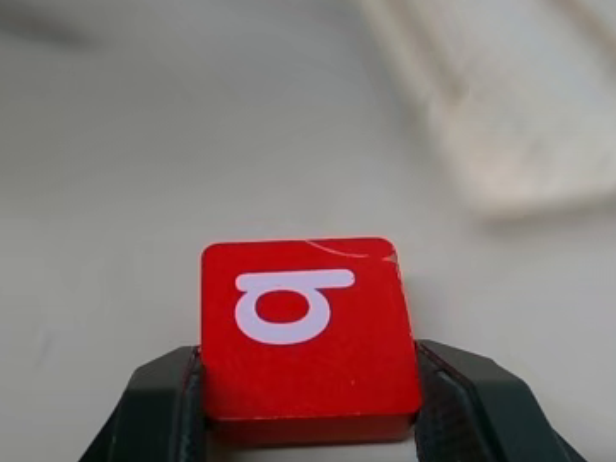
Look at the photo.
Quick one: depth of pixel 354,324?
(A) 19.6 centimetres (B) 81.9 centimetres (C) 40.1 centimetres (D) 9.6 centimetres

(D)

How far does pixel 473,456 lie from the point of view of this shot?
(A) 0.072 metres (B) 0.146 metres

(A)

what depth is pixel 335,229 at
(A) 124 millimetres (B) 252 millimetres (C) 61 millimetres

(A)

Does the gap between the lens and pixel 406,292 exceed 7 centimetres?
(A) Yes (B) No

(A)

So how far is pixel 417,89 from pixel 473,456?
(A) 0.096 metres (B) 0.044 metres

(A)

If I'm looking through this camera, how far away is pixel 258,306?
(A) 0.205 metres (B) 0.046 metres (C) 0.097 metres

(C)

